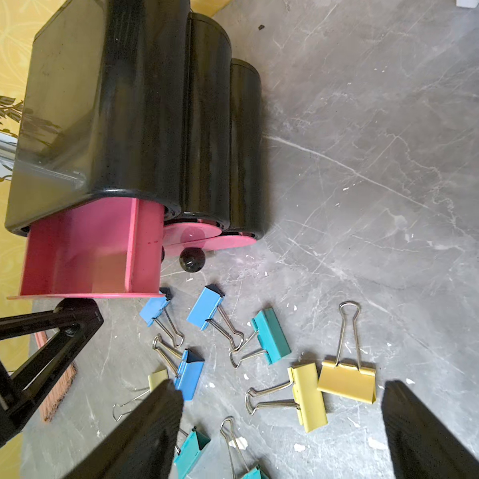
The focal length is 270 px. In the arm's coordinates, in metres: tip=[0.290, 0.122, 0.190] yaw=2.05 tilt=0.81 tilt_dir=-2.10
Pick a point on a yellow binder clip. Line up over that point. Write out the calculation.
Yellow binder clip: at (309, 404)
Spot straight below the gripper: (375, 335)
Error right in the image ≈ -0.060 m
Error up in the image ≈ -0.062 m
Image right, in the arm's axes = (cos(yaw), sin(yaw)) = (cos(2.05), sin(2.05)) = (-0.461, 0.887)
Image up, in the arm's axes = (-sin(yaw), cos(yaw)) = (-0.887, -0.461)
Move = error right * image right + error up * image up = -0.060 * (-0.461, 0.887) + (-0.062) * (-0.887, -0.461) = (0.083, -0.025) m
New position = tip + move = (0.290, 0.122) + (0.083, -0.025) = (0.373, 0.097) m
Distance to move = sqrt(0.083^2 + (-0.025)^2) = 0.087 m
Lined up before moving (within 0.02 m)? 0.087 >= 0.02, so no
